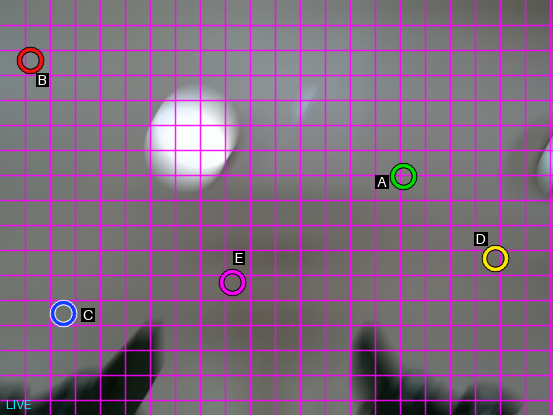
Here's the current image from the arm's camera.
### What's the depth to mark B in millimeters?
497

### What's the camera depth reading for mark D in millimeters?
580

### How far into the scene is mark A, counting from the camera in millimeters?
543

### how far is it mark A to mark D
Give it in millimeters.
225

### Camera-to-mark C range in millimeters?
607

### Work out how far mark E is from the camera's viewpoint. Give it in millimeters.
590

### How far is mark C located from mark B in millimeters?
426

